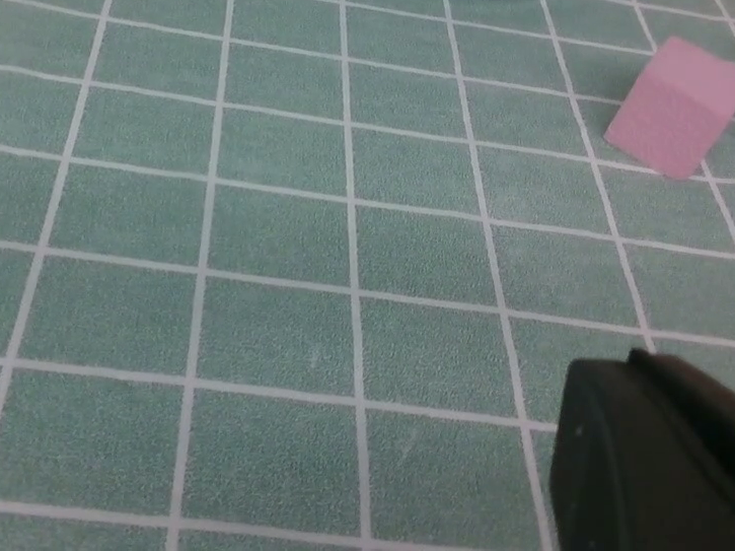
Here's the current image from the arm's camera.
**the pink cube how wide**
About 3.6 cm.

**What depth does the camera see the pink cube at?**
Roughly 33.9 cm from the viewpoint.

